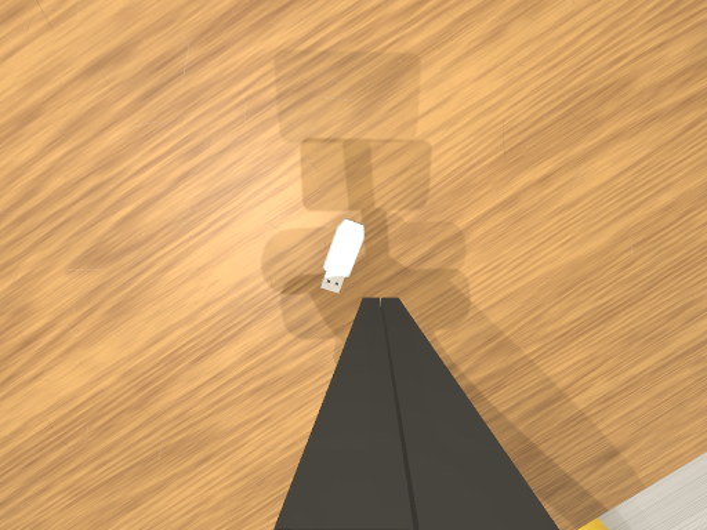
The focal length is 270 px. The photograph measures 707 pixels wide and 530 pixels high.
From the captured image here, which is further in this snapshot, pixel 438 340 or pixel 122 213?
pixel 438 340

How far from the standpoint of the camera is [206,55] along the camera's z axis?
0.131m

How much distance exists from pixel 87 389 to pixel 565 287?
0.332m

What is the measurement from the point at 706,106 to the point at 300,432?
357mm

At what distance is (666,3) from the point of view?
15.6cm

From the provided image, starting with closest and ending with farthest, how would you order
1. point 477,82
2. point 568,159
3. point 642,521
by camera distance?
point 477,82 < point 568,159 < point 642,521

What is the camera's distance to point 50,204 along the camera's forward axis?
0.138 metres

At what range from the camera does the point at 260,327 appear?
0.174 meters

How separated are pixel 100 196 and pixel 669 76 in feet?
1.119

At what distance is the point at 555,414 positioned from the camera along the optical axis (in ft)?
0.775

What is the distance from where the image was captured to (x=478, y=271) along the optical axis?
186mm

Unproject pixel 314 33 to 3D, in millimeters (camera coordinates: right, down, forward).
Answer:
(-20, -116, 135)

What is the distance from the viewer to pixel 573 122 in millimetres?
167

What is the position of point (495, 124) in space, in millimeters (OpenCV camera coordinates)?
(85, -84, 160)

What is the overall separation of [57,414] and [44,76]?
19.2 cm

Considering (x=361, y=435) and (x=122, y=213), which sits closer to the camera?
(x=361, y=435)

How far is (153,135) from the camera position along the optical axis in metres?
0.137
